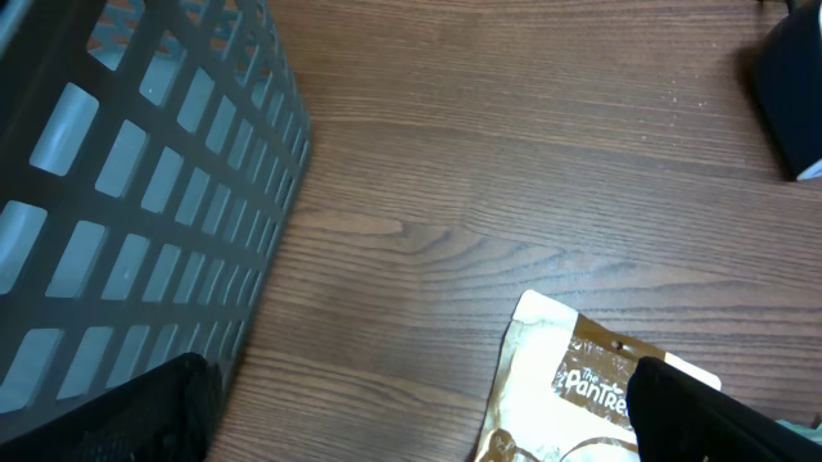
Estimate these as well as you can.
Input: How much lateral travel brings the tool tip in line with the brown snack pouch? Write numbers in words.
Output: Eleven centimetres to the right
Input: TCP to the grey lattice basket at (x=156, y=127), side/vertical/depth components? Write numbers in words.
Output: Ten centimetres to the left, four centimetres up, nine centimetres forward
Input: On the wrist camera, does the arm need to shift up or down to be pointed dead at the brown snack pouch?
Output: Down
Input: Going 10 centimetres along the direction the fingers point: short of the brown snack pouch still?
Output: Yes
